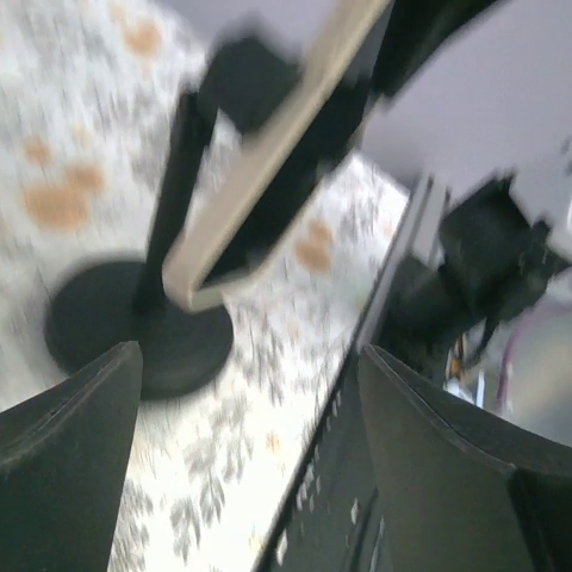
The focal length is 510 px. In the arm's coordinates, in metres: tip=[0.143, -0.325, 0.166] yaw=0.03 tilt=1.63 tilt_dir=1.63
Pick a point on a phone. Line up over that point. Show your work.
Phone: at (265, 155)
Where the gripper would land: (107, 526)
Gap right in the image ≈ -0.017 m, ignoring height (the point only appears right of the landing spot because of the viewpoint)
Gap up in the image ≈ 0.040 m
Image right, in the arm's axes = (cos(yaw), sin(yaw)) = (cos(0.03), sin(0.03)) = (1.000, 0.030)
Image up, in the arm's axes = (-sin(yaw), cos(yaw)) = (-0.030, 1.000)
Move = gap right · image right + gap up · image up = -0.017 · (1.000, 0.030) + 0.040 · (-0.030, 1.000) = (-0.018, 0.039) m
Goal = tip + move = (0.143, -0.325) + (-0.018, 0.039) = (0.125, -0.286) m
Length of the move = √((-0.018)² + 0.039²) = 0.043 m
Lined up before moving (within 0.02 m)? 0.043 ≥ 0.02, so no
